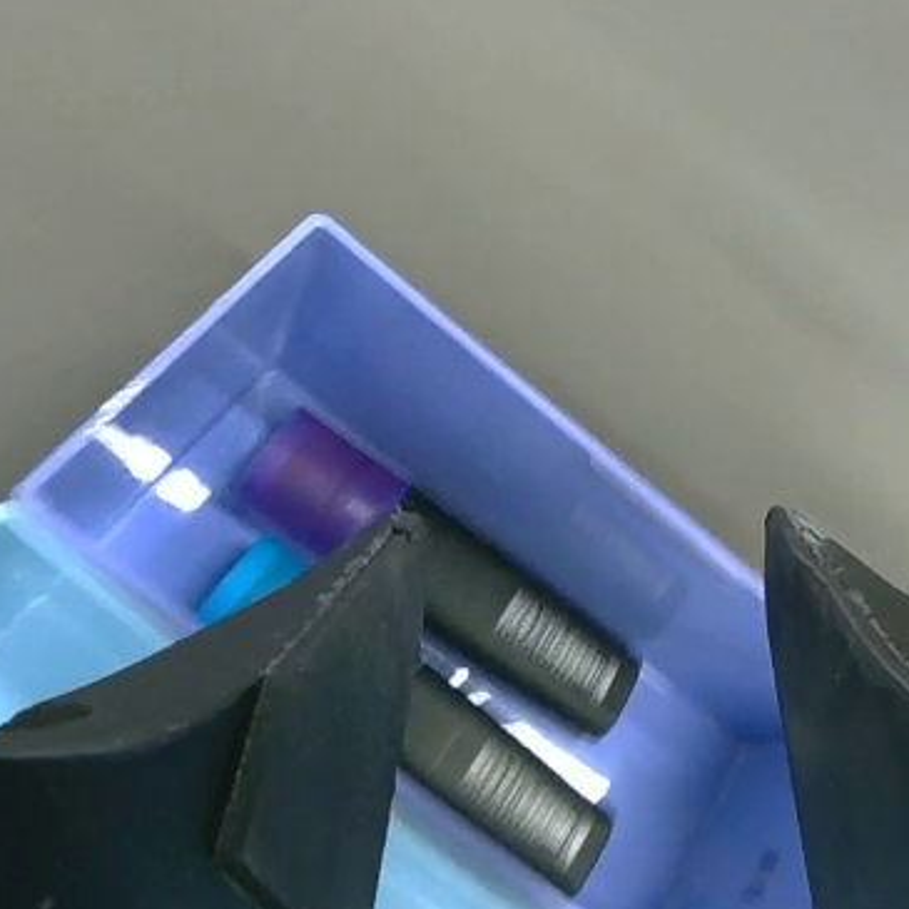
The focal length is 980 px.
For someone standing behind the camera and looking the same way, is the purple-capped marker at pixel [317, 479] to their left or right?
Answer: left
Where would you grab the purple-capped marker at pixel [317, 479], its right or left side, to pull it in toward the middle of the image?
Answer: right
